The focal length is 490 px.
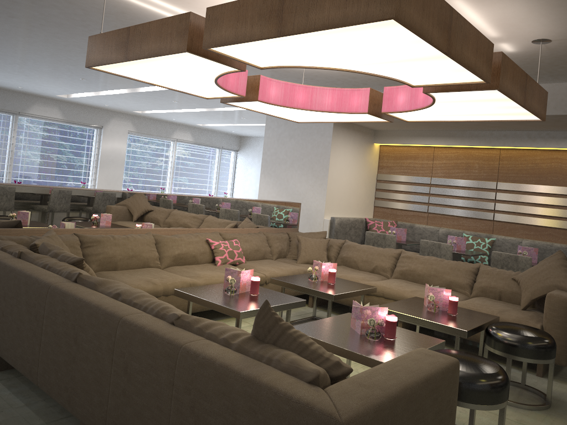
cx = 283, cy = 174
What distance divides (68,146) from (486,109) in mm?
9332

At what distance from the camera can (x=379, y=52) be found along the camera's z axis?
95.3 inches

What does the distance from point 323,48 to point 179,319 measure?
1.44m

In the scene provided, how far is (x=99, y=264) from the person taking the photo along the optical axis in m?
3.76

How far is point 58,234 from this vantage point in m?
3.86

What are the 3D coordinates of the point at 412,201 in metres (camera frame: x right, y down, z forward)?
(1.88, 0.40, 7.13)

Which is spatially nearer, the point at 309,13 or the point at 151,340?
the point at 151,340

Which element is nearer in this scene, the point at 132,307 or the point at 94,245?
the point at 132,307

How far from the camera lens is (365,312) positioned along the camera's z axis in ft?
9.08

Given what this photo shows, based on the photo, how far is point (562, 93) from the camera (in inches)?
191

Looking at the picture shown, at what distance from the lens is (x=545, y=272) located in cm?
389

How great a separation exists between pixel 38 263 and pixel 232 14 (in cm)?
174

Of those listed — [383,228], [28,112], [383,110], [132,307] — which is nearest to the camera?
[132,307]

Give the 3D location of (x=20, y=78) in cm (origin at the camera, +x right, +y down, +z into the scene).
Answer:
(-429, -155, 799)

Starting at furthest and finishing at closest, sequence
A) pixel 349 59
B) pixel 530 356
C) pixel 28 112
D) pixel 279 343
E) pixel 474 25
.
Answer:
pixel 28 112
pixel 474 25
pixel 530 356
pixel 349 59
pixel 279 343

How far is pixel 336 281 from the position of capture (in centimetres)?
428

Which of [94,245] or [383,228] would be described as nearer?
[94,245]

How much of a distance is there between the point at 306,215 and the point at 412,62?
4400mm

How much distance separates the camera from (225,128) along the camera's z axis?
12.4 metres

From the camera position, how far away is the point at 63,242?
362cm

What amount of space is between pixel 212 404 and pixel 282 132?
580 cm

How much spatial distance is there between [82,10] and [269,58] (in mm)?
2239

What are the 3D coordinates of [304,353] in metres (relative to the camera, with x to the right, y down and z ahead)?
(0.07, 0.61, 1.66)
